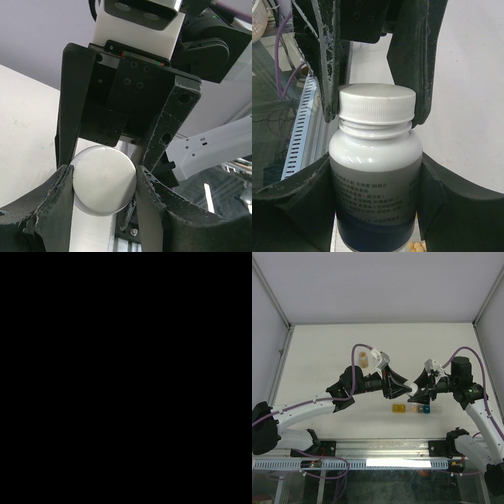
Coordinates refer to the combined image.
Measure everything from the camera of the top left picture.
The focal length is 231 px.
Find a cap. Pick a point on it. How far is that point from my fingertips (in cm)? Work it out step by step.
Where the fingertips would meet: at (105, 170), depth ≈ 14.9 cm
Cap: at (104, 181), depth ≈ 13.7 cm
Forward = object depth - fingertip depth = 13.7 - 14.9 = -1.2 cm
Right of the fingertips ≈ -0.1 cm
Down from the fingertips ≈ 0.5 cm
Straight-line distance = √(forward² + right² + down²) = √((-1.2)² + (-0.1)² + 0.5²) = 1.3 cm
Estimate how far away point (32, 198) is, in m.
0.090
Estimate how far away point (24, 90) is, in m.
0.588
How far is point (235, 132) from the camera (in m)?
0.375
